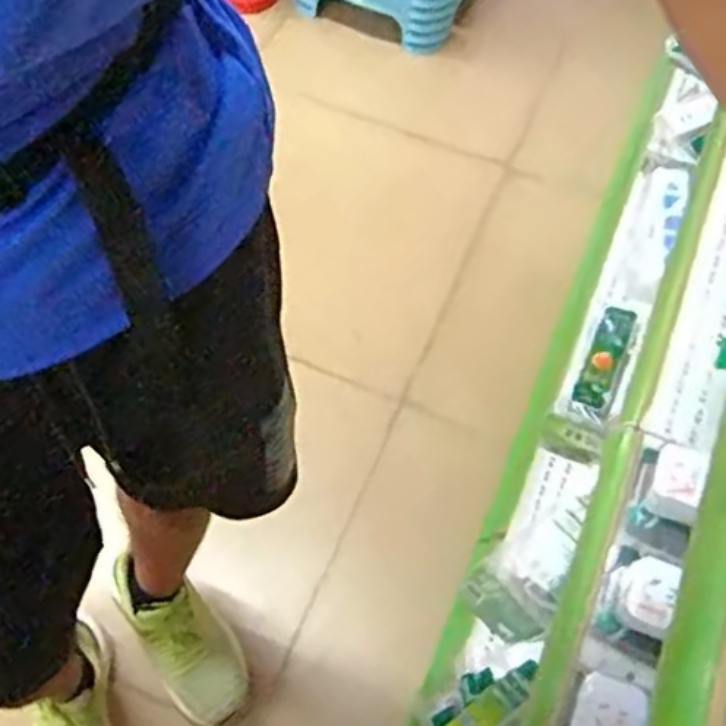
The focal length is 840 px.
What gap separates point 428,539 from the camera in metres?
1.388

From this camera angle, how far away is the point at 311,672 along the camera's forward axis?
1263 millimetres

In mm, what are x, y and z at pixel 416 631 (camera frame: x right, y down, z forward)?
(84, 422, 1314)

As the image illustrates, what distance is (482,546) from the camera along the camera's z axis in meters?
1.133

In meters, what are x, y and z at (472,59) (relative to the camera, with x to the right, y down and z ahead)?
(0.273, -0.764, 2.155)

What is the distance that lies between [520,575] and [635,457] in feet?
1.172

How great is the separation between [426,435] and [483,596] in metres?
0.418

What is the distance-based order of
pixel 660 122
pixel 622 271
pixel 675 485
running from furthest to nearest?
pixel 660 122, pixel 622 271, pixel 675 485

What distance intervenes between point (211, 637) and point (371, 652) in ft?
0.885

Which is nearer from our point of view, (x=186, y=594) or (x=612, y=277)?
(x=186, y=594)

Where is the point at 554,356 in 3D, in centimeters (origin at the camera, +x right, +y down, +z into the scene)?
(29.9, -0.9, 133.4)

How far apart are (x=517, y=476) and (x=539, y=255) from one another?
25.23 inches

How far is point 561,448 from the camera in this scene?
121.6 cm

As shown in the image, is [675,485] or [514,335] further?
[514,335]

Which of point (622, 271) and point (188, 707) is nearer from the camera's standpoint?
point (188, 707)

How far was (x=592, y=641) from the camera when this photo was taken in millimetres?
712

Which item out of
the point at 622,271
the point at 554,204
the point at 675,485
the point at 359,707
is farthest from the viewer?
the point at 554,204

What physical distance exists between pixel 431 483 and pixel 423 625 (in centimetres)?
23.6

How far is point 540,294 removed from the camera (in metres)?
1.664

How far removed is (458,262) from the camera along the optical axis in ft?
5.743

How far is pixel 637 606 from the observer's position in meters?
0.696

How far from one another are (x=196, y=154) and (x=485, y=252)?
1344 mm

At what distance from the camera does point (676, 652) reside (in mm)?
456
